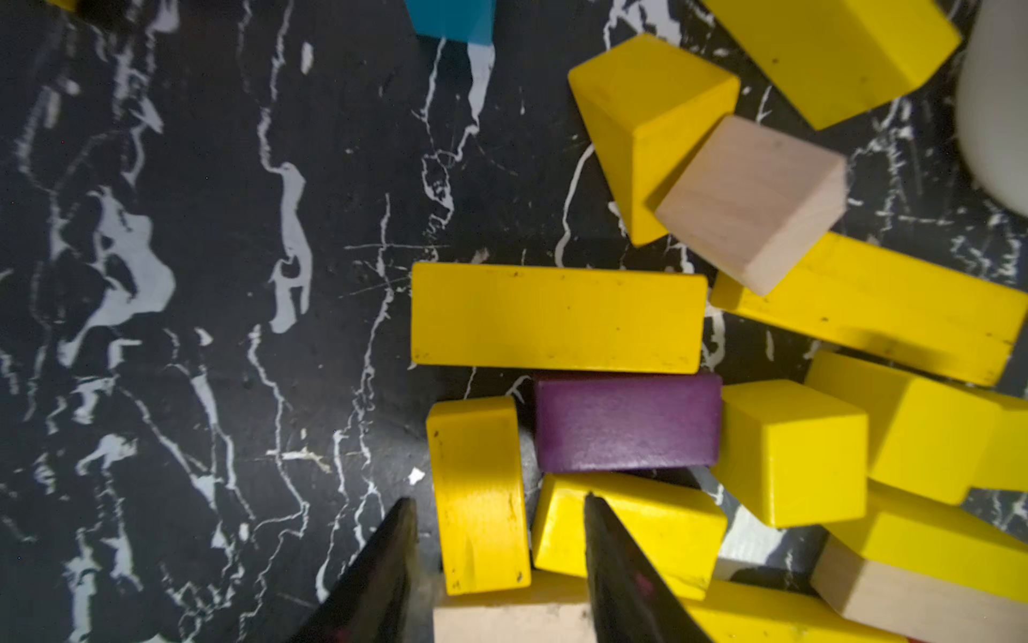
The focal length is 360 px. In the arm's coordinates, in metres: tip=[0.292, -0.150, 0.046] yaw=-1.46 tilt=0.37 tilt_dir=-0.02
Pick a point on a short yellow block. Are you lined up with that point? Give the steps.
Short yellow block: at (478, 489)
Going straight down, the gripper lands at: (500, 475)
Gap right in the picture ≈ -0.007 m
Gap up in the picture ≈ -0.004 m
Picture right, in the arm's axes = (cos(yaw), sin(yaw)) = (cos(-1.46), sin(-1.46)) = (0.111, -0.994)
Picture up, in the arm's axes = (-sin(yaw), cos(yaw)) = (0.994, 0.111)
Move = gap right × picture right + gap up × picture up = -0.007 × (0.111, -0.994) + (-0.004) × (0.994, 0.111) = (-0.005, 0.007) m
New position = tip + move = (0.292, -0.150) + (-0.005, 0.007) = (0.287, -0.143) m
Distance to move = √((-0.005)² + 0.007²) = 0.009 m
Lined up (within 0.02 m)? 0.009 < 0.02, so yes
